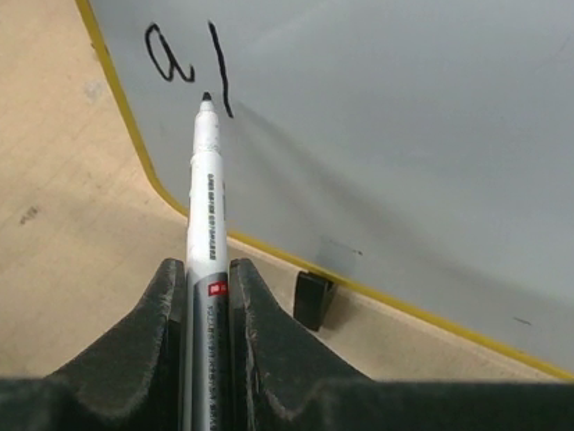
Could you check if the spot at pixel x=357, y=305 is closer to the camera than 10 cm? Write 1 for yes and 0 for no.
0

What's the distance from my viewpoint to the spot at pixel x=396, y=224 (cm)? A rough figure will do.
22 cm from the camera.

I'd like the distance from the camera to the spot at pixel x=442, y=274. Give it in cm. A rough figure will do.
I'd say 23 cm.

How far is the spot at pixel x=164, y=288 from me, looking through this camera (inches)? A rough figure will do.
5 in from the camera.

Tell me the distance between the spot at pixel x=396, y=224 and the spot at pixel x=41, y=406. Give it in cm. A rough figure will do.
Around 19 cm, point to point.

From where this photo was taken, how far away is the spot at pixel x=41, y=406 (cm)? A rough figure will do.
Its depth is about 4 cm.

